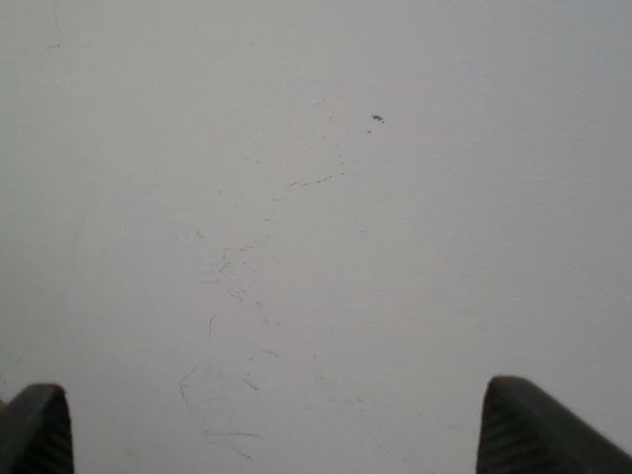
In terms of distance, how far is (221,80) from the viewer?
1.456ft

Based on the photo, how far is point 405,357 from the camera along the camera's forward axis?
455 millimetres

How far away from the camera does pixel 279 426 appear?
0.492 meters

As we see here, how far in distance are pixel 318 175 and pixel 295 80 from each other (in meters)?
0.050

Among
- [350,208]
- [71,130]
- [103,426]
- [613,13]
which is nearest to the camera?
[613,13]

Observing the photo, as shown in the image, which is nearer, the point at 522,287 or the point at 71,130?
the point at 522,287

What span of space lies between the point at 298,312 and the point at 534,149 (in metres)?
0.150

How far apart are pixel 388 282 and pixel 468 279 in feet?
0.133

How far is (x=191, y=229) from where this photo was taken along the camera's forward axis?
475 millimetres

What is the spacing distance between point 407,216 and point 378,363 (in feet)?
0.274

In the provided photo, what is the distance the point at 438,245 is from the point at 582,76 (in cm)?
10.3

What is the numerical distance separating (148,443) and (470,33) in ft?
1.007

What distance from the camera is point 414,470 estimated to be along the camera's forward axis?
0.473 meters

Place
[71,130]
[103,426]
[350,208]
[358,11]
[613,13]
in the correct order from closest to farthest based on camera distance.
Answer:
[613,13], [358,11], [350,208], [71,130], [103,426]

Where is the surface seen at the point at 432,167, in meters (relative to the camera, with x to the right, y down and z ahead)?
(0.056, -0.034, 0.422)

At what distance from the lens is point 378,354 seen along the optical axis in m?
0.460

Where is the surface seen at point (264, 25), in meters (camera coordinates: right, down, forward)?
(-0.026, -0.106, 0.428)

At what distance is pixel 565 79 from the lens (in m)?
0.391

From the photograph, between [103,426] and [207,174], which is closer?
[207,174]

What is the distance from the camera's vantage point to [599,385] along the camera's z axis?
42.7 cm

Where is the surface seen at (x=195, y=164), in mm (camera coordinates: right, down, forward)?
(-65, -39, 463)

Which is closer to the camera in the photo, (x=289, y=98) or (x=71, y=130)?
(x=289, y=98)

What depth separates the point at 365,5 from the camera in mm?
409
